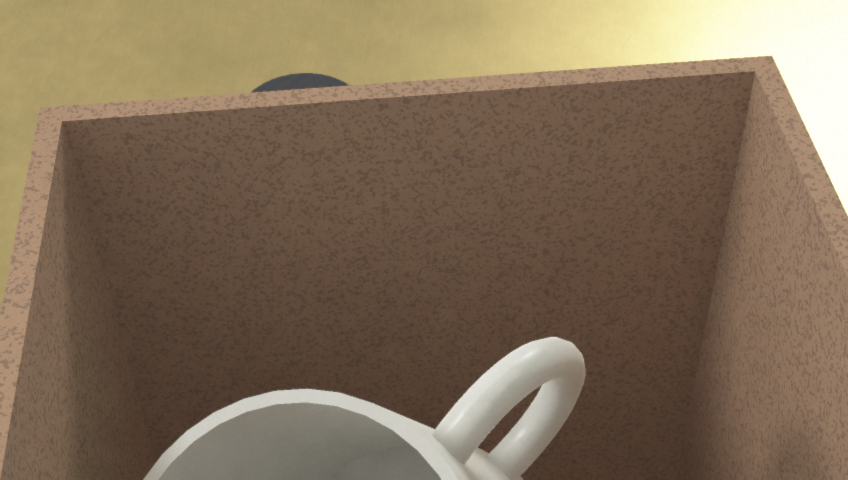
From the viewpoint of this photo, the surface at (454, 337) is 0.420 meters away.
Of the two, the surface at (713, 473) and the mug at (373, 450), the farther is the surface at (713, 473).
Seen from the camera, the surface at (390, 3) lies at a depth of 0.769 meters.
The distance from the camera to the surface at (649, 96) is 0.358 meters.
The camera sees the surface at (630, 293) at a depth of 0.413 meters.
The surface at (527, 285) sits 0.406 meters from the camera.
